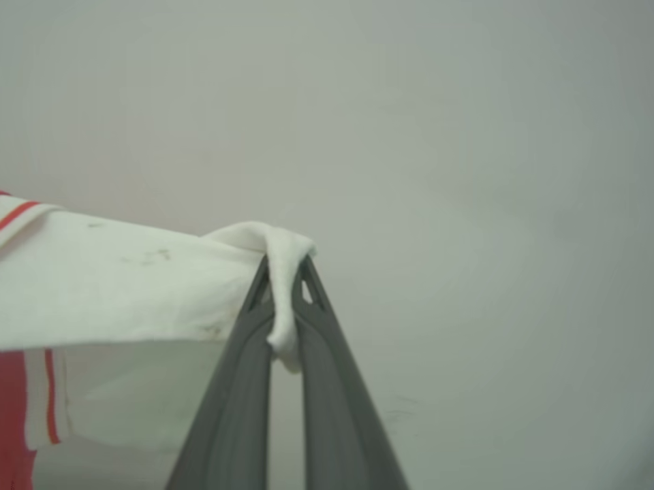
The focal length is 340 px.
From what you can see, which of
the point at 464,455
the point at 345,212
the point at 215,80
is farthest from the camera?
the point at 464,455

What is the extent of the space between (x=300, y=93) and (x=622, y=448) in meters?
0.774

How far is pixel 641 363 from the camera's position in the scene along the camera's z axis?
1.776 ft

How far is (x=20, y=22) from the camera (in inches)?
11.12

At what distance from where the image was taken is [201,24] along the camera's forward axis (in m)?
0.318

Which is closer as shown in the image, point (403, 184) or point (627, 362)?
point (403, 184)

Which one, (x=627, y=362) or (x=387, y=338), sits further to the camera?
(x=627, y=362)

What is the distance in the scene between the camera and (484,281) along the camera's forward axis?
45.3 cm

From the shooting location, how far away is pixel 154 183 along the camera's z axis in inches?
13.70

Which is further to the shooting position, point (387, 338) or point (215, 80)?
point (387, 338)

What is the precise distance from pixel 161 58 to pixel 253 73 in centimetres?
9.5

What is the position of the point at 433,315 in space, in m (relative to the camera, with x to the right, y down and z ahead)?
(0.138, 0.092, 0.457)

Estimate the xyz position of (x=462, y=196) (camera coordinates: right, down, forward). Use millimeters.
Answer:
(158, -58, 415)

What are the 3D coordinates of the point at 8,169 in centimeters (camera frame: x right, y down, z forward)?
(-34.7, -8.3, 31.4)

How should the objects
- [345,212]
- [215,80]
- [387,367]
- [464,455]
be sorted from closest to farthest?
1. [215,80]
2. [345,212]
3. [387,367]
4. [464,455]

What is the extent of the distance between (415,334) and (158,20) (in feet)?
1.550

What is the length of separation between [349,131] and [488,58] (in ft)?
0.547

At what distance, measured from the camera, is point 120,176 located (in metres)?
0.339

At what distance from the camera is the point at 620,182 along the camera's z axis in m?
0.435

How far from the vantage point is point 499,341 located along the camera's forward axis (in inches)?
19.14

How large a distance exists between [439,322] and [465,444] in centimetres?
22.9

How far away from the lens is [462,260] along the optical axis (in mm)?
439

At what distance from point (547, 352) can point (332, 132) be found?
1.424ft
